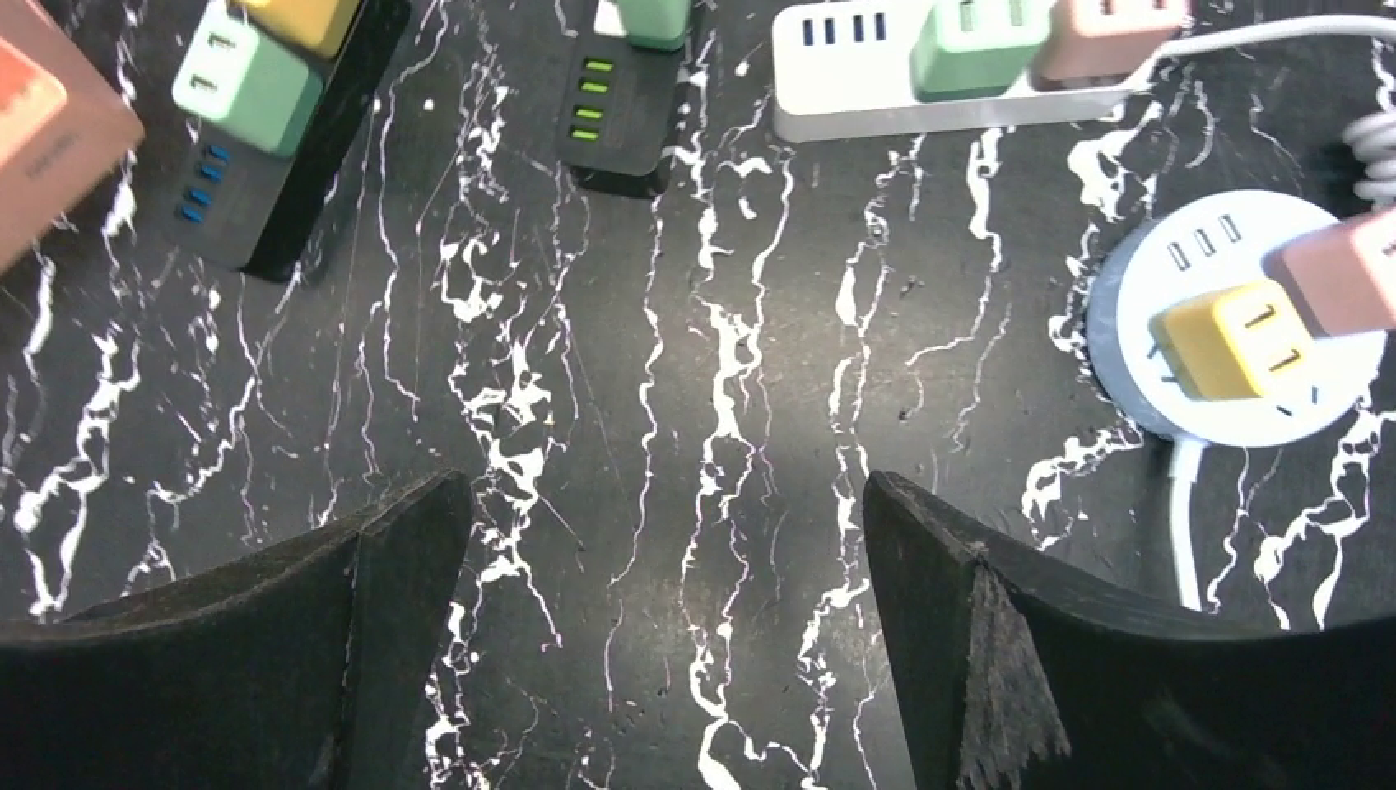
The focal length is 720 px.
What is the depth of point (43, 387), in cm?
36.4
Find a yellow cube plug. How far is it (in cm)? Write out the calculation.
Location: (1233, 336)
Edges: (1218, 291), (1253, 398)
Size in pixels = sqrt((1253 - 1218)**2 + (398 - 291)**2) = 113 px
Real size ~ 4.1 cm
Distance = focal length * real size / size in pixels = 720 * 4.1 / 113 = 26.1 cm
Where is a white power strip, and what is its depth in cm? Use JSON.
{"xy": [845, 97], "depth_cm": 30.8}
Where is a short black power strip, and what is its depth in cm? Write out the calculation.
Location: (623, 97)
Edges: (605, 192), (634, 46)
Size in pixels = sqrt((634 - 605)**2 + (192 - 46)**2) = 149 px
Real size ~ 6.5 cm
Distance = focal length * real size / size in pixels = 720 * 6.5 / 149 = 31.4 cm
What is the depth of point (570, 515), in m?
0.345
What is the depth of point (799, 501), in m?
0.338
